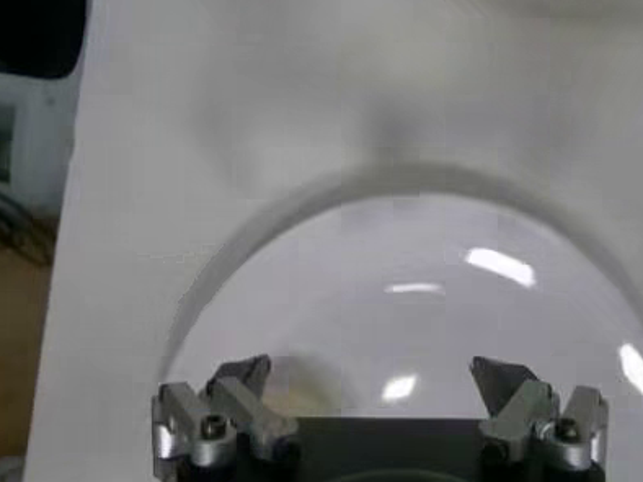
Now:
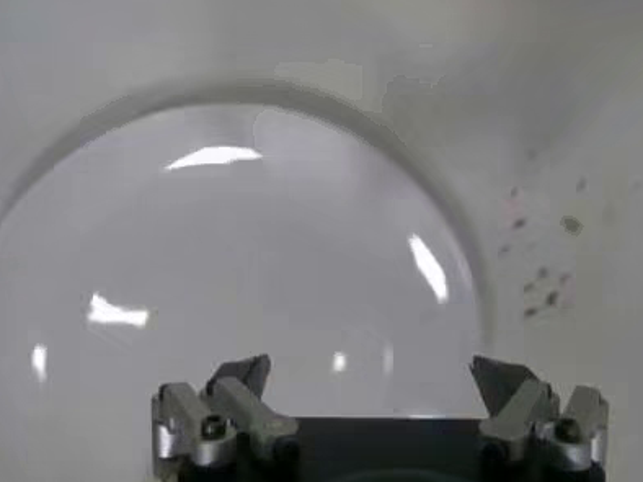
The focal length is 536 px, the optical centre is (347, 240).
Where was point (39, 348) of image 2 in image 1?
hidden
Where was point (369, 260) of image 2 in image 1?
[535, 328]
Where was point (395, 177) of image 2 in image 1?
[551, 241]
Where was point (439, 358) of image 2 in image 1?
[623, 419]
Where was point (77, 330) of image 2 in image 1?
hidden
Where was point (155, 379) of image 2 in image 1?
hidden
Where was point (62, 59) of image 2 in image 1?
[218, 178]
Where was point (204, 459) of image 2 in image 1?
on the gripper
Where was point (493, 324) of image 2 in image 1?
out of view
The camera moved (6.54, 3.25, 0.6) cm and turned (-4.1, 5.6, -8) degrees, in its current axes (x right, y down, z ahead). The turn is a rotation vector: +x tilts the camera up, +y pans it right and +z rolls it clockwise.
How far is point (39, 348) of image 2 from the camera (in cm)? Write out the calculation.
In image 1: hidden, so can't triangulate
Estimated depth ≈ 32.3 cm
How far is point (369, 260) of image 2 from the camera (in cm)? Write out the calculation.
In image 1: (535, 328)
Lens distortion: small
Without the rotation = (535, 328) rotated by (4.1, -5.6, 8) degrees = (466, 308)
Disparity in x = 466 - 369 = 97 px
Pixels from centre = 466 - 347 = 119 px
Depth = (focal length * move right - pixels from centre * move ahead) / disparity = (536 * 6.54 - 119 * 0.6) / 97 = (3505.44 - 71.4) / 97 = 3434.04 / 97 = 35.4 cm
